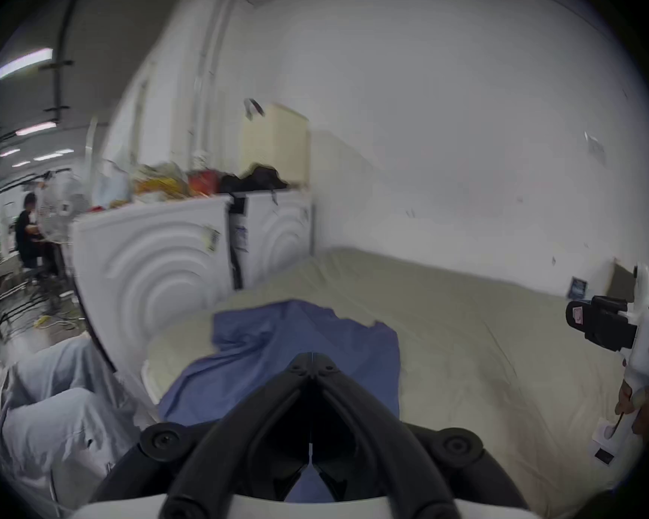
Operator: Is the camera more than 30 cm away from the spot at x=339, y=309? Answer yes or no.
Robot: Yes.
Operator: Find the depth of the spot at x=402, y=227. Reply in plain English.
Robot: Maybe 120.5 cm.
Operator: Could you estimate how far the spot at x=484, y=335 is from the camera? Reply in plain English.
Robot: Close to 48.5 cm.
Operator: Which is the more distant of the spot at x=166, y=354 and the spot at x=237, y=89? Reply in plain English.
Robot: Farther: the spot at x=237, y=89
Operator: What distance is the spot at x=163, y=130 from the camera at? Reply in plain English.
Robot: It's 108.7 cm away.
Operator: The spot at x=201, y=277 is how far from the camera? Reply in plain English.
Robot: 67.3 cm or so.
